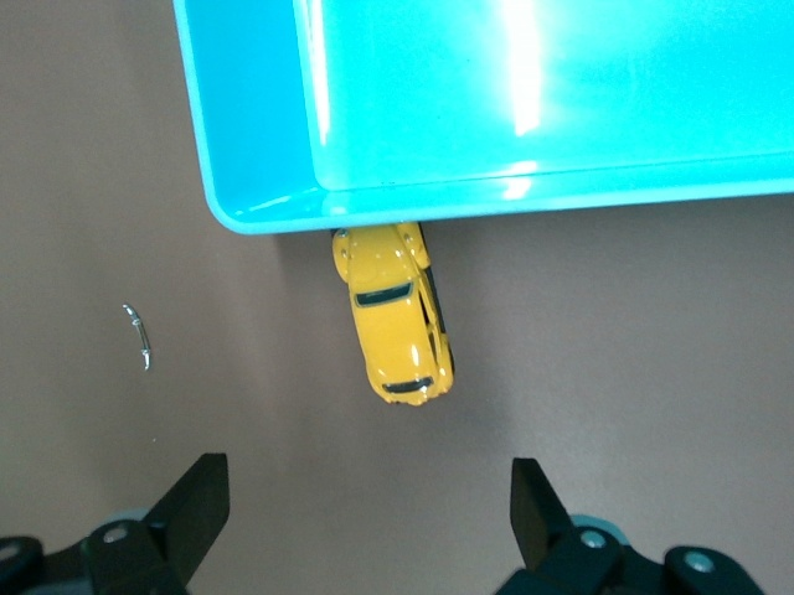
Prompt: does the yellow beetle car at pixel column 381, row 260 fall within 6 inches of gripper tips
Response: yes

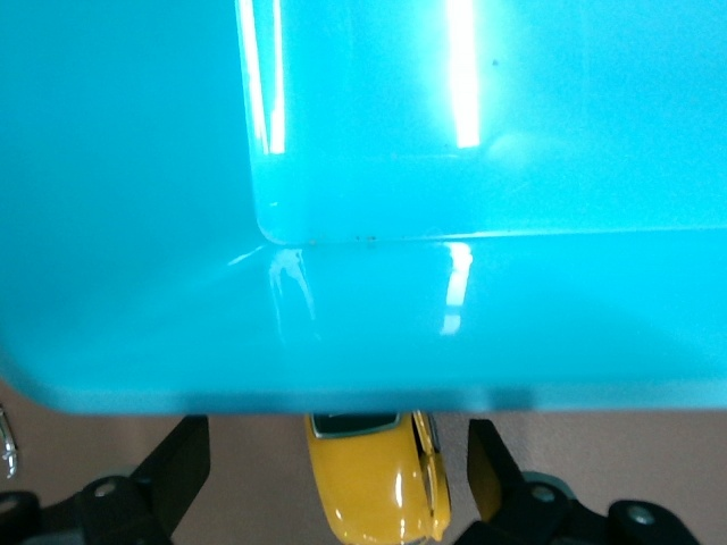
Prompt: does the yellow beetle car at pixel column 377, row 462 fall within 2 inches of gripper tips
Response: yes

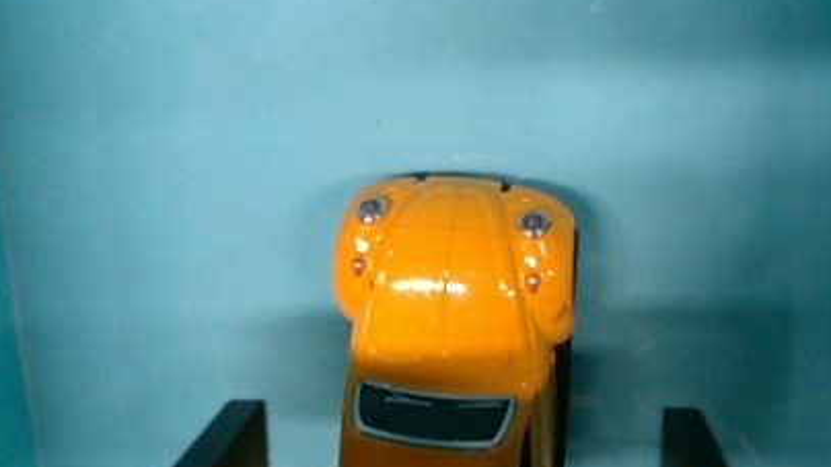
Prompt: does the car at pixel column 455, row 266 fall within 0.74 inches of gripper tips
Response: no

